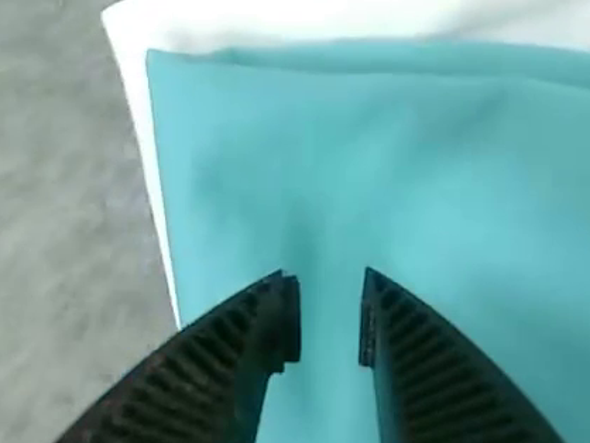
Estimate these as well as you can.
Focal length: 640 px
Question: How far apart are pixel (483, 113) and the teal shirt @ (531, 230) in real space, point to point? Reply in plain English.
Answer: Roughly 3.2 centimetres.

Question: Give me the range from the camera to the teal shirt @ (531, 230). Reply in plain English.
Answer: The camera is 15.6 centimetres from the teal shirt @ (531, 230).

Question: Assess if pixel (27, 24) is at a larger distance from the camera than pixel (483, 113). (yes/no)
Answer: yes

